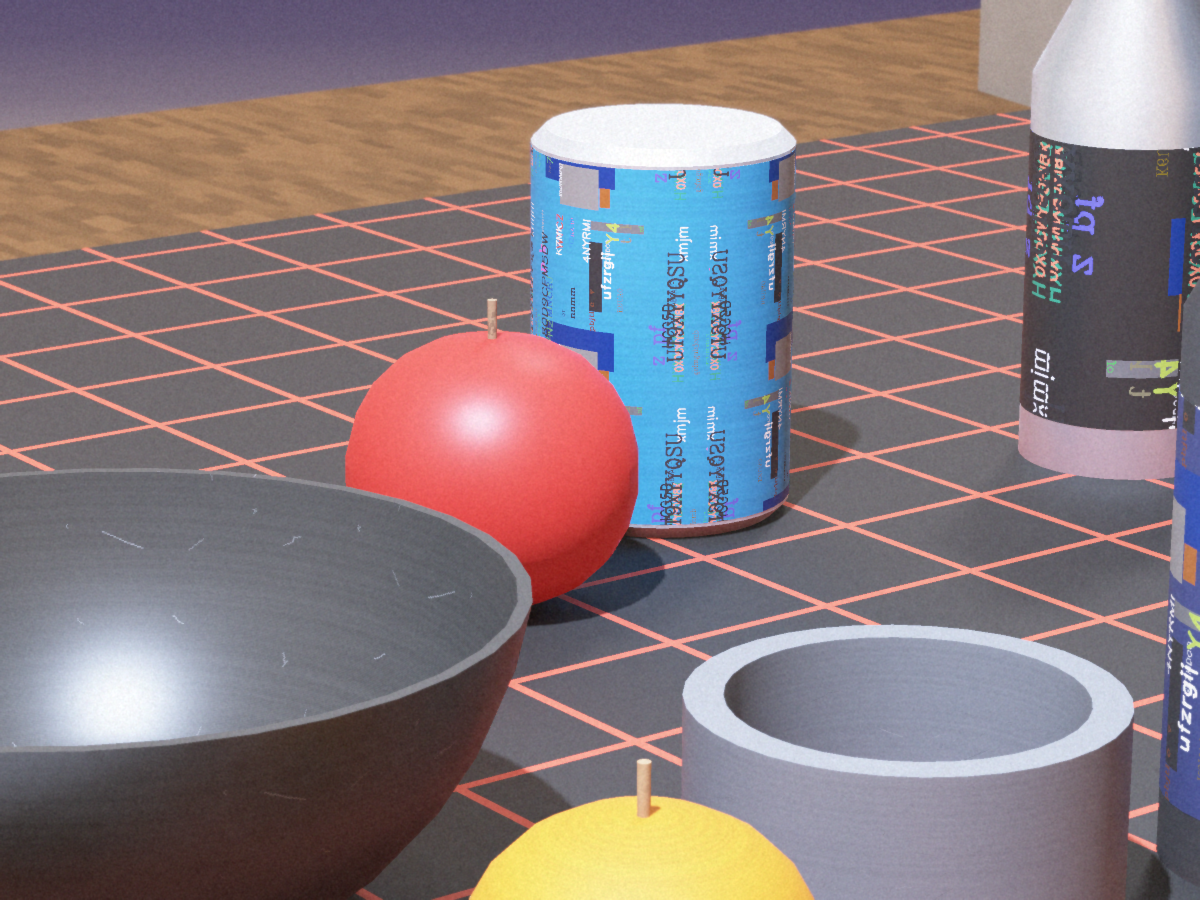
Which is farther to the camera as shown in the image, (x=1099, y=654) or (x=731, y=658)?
(x=1099, y=654)

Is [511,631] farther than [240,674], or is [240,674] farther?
[240,674]

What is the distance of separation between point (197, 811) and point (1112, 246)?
46.5 cm

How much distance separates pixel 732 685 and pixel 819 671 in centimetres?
2.9

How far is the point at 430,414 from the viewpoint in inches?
36.75

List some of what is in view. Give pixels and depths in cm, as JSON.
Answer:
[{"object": "can", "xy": [676, 296], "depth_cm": 100.5}]

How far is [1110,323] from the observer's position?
3.524 ft

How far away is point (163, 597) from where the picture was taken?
33.02 inches

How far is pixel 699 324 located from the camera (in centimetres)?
100.9

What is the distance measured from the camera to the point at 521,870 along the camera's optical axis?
25.55 inches

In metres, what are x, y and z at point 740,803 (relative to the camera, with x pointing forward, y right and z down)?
(0.736, 0.028, 0.070)

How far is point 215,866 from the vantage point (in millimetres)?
690

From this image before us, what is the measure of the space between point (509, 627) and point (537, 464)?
0.197 meters

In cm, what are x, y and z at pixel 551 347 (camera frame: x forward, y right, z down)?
(95.5, -1.3, -2.7)

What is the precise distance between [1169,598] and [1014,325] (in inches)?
18.94

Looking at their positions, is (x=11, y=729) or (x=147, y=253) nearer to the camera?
(x=11, y=729)

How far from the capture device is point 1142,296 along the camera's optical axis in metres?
1.071

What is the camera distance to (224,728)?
0.825m
